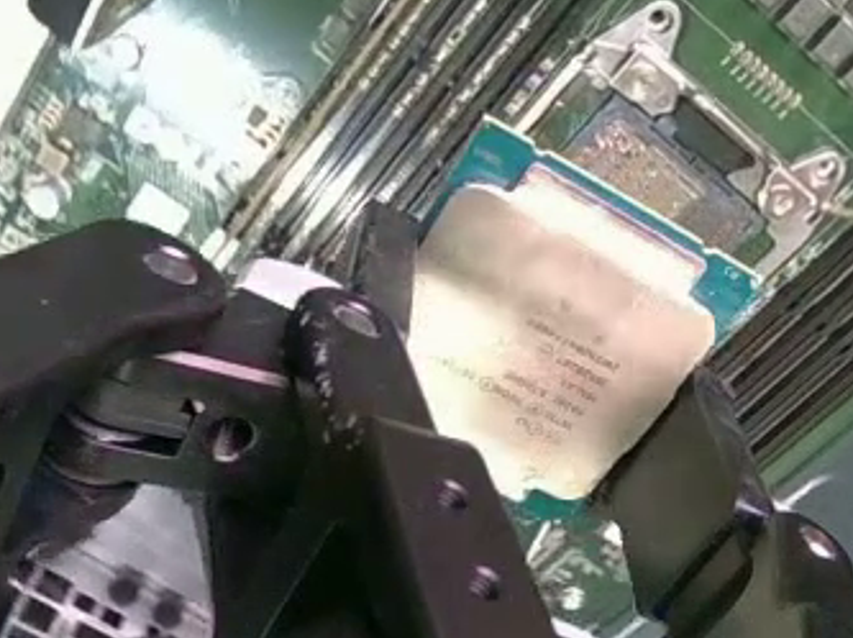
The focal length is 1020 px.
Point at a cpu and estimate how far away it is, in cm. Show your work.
Position in the image: (546, 359)
Edge pixels: (415, 256), (667, 404)
Apparent span = sqrt((667 - 415)^2 + (404 - 256)^2) = 292 px
Actual span: about 4.2 cm
Depth = focal length * actual span / apparent span = 1020 * 4.2 / 292 = 14.7 cm
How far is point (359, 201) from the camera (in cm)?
25.7
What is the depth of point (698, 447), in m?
0.138
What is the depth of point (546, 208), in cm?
13.4
